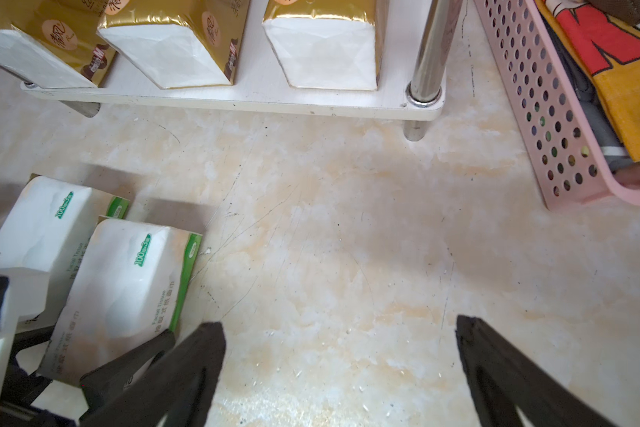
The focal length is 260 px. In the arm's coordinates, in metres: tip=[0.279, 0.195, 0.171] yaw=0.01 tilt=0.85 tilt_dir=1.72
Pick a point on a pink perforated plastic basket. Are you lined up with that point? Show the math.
Pink perforated plastic basket: at (577, 181)
Going straight down, the gripper lands at: (364, 318)
Error right in the picture ≈ 0.179 m
Error up in the picture ≈ 0.100 m
Picture right, in the arm's axes = (cos(yaw), sin(yaw)) = (cos(0.01), sin(0.01)) = (1.000, 0.010)
Picture up, in the arm's axes = (-sin(yaw), cos(yaw)) = (-0.010, 1.000)
Move = error right · picture right + error up · picture up = 0.179 · (1.000, 0.010) + 0.100 · (-0.010, 1.000) = (0.178, 0.102) m
New position = tip + move = (0.279, 0.195) + (0.178, 0.102) = (0.457, 0.297) m
Distance to move = √(0.178² + 0.102²) = 0.205 m
Lined up (within 0.02 m)? 0.205 ≥ 0.02, so no
